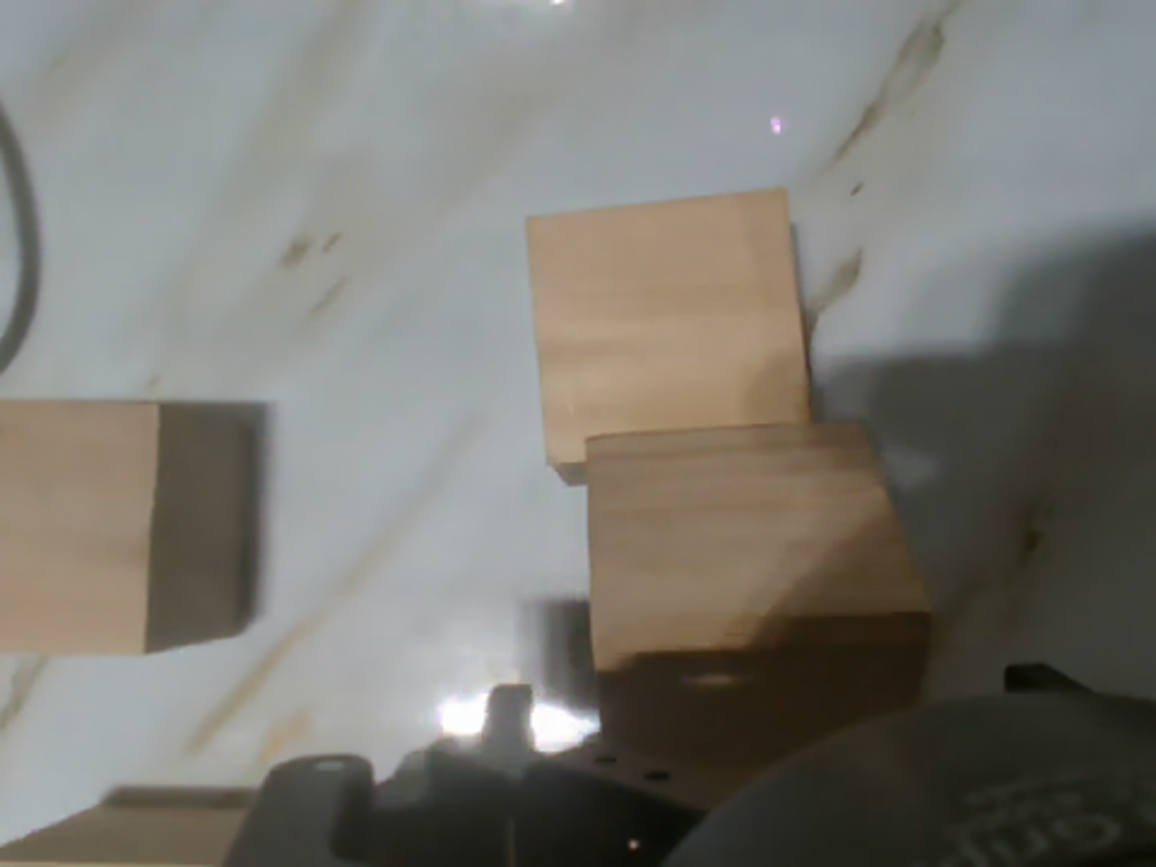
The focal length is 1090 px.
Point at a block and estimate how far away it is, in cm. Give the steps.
Pixel: (73, 555)
Edges: (69, 652), (79, 404)
Size in pixels = sqrt((79 - 69)^2 + (652 - 404)^2) = 248 px
Actual size ≈ 5.7 cm
Distance = focal length * actual size / size in pixels = 1090 * 5.7 / 248 = 25.1 cm
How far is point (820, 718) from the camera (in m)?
0.204
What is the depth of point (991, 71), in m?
0.305
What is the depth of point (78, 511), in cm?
25.1
